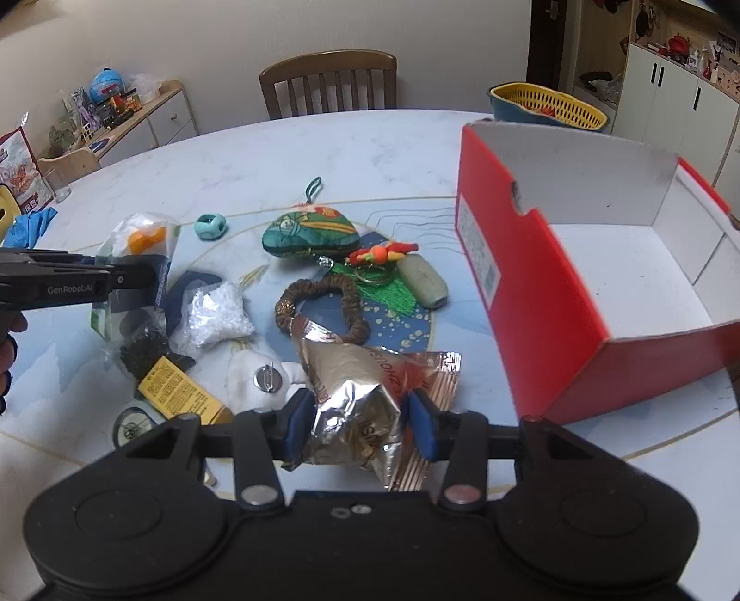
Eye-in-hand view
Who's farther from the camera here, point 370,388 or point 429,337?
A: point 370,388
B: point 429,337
B
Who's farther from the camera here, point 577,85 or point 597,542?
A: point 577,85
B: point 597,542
A
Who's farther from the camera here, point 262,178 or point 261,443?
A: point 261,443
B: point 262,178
B
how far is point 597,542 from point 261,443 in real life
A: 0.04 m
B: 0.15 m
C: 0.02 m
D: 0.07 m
D
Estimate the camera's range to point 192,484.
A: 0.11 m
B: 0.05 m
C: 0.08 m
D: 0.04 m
B
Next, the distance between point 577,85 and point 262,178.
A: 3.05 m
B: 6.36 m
A
